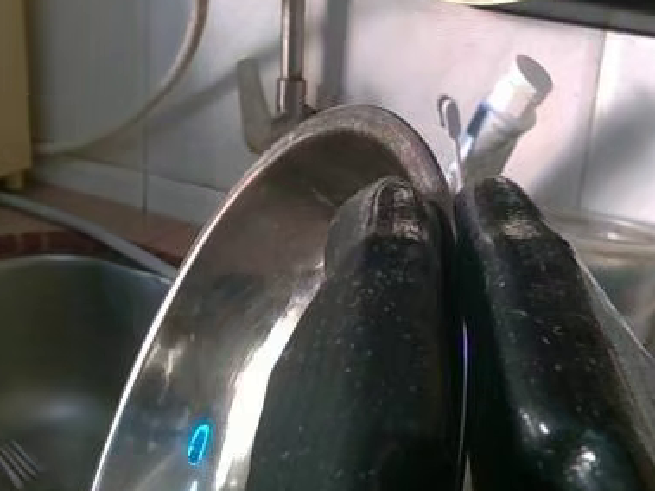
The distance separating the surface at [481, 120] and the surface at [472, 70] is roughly 9.2 centimetres.
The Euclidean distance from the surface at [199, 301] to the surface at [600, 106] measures 33.2 centimetres.
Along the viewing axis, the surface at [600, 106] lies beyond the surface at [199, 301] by 22.5 centimetres.
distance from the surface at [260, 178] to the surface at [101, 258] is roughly 42.1 centimetres
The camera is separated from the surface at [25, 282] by 57.6 centimetres.
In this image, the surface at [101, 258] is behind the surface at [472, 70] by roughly 10.2 centimetres.
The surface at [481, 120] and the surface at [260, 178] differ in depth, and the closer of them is the surface at [260, 178].
